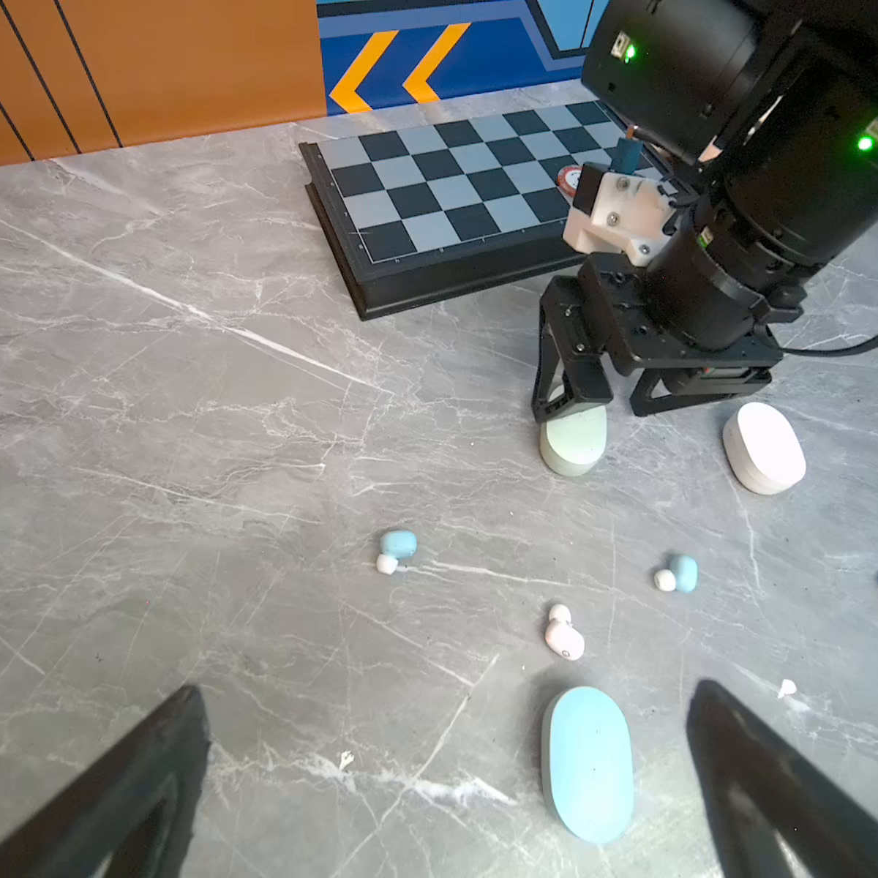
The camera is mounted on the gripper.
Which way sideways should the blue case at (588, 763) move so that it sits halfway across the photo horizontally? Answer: left
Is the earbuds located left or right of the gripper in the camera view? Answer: right
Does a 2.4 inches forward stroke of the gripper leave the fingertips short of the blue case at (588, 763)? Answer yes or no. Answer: yes
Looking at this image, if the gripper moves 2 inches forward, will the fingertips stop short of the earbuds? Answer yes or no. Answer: yes
